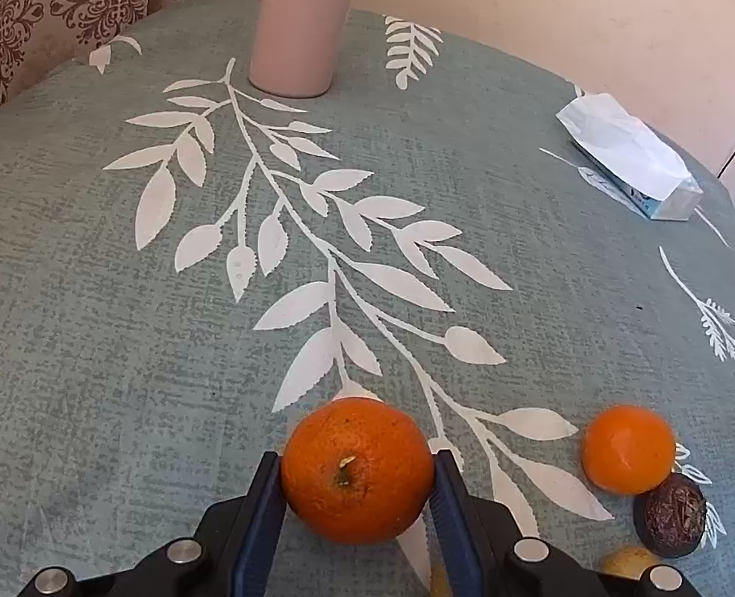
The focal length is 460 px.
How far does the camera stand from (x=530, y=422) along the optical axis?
175mm

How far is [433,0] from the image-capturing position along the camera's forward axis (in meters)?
0.961

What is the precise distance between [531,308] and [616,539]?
0.392 feet

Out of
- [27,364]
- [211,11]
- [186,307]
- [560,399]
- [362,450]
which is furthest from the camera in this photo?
[211,11]

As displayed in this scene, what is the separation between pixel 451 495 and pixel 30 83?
0.495 metres

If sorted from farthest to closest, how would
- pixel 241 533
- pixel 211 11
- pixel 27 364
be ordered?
pixel 211 11
pixel 27 364
pixel 241 533

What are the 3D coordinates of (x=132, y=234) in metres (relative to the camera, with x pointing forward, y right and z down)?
(0.176, -0.099, -0.029)

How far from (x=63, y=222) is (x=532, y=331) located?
0.220 m

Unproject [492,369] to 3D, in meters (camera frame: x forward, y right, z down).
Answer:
(0.188, 0.053, 0.029)

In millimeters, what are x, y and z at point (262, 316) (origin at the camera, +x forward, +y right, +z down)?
(173, -40, 6)

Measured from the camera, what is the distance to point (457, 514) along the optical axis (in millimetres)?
89

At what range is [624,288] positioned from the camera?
0.266m

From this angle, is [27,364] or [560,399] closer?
[27,364]

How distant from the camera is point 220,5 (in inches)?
15.69

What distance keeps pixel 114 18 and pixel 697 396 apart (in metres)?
0.596

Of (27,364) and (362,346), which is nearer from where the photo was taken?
(27,364)

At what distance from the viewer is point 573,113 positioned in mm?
347

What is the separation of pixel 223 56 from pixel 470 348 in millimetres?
317

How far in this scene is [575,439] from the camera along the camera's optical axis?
0.176 m

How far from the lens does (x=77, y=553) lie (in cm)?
9.5

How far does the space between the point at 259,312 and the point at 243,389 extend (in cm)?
3.5

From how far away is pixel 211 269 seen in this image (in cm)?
18.1
